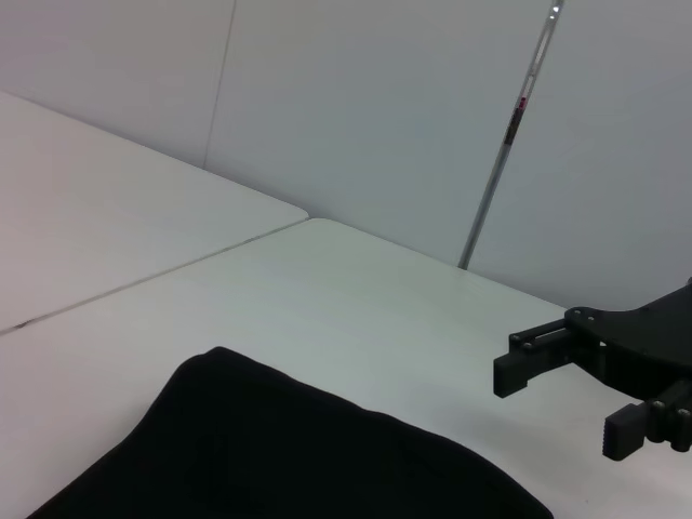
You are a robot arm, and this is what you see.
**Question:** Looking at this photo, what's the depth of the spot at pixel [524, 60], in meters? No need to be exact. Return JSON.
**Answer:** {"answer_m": 0.73}

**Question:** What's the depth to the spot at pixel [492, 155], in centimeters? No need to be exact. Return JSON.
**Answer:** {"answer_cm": 78}

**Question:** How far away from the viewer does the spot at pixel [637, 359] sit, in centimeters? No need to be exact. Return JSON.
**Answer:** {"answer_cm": 33}

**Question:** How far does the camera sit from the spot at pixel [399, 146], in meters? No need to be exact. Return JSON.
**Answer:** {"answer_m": 0.81}

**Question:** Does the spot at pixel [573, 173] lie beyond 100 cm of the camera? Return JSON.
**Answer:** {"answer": false}

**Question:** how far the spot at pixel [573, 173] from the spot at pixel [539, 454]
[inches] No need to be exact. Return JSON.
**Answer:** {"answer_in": 15}

